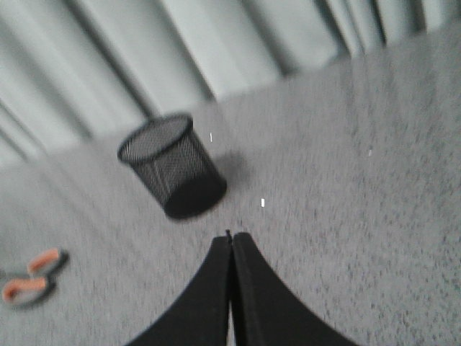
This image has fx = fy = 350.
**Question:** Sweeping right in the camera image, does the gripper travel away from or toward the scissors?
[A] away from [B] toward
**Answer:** A

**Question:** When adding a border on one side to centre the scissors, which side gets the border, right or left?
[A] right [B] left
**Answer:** B

